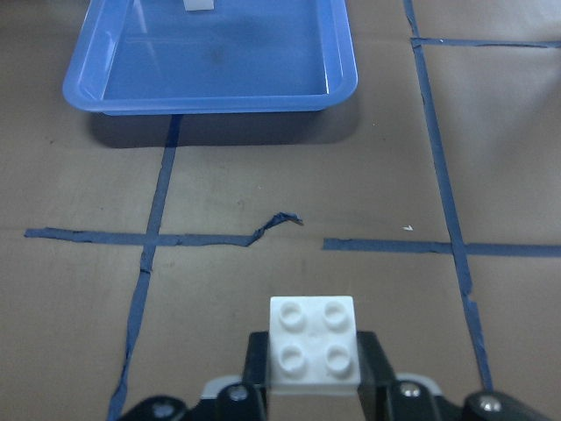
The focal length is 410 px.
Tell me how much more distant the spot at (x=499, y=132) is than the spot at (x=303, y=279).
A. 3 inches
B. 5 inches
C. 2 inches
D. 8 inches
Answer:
A
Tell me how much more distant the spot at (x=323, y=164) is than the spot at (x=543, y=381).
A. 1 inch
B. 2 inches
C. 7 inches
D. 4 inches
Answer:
D
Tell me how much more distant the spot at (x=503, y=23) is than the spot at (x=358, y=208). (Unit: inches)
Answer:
5 inches
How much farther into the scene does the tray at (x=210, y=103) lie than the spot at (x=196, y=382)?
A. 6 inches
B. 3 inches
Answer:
B
